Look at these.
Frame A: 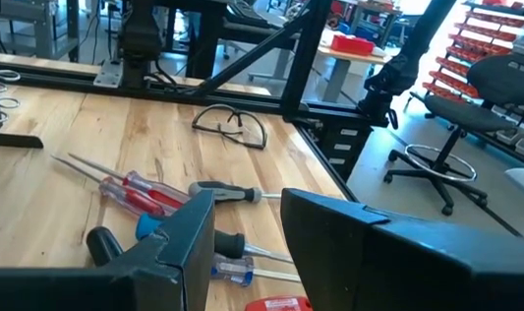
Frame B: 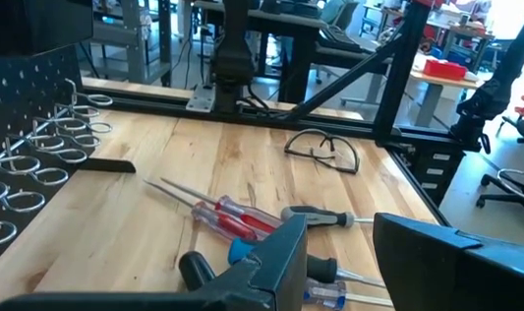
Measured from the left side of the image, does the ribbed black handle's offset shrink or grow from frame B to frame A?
shrink
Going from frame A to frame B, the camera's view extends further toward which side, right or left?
left
